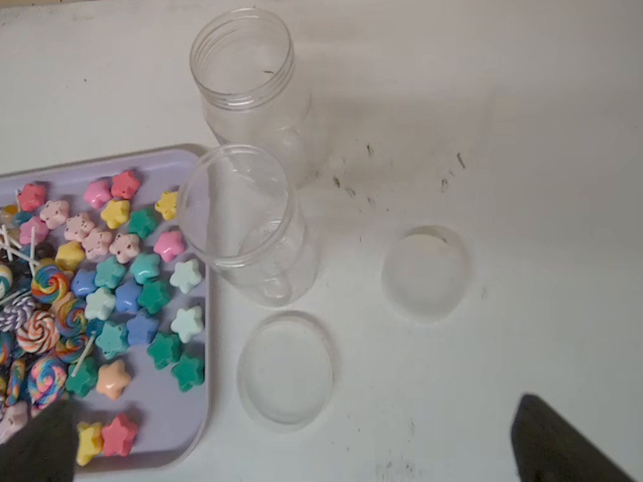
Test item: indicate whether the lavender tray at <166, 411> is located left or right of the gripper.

left

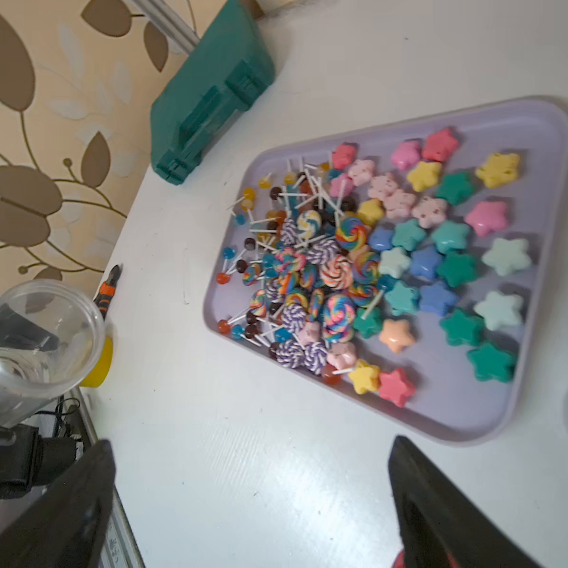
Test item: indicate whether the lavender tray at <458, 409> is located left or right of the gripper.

right

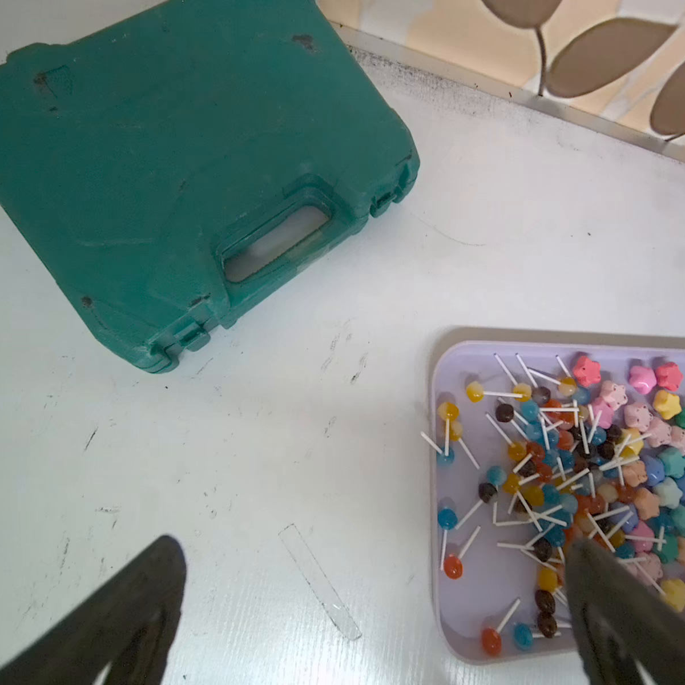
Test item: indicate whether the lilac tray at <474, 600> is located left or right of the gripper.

right

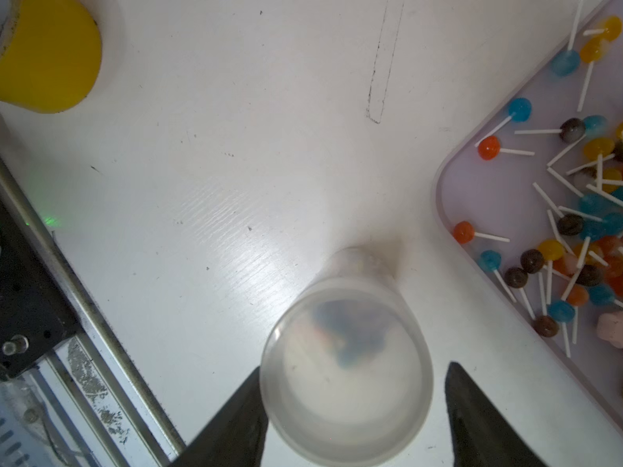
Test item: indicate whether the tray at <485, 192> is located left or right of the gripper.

right

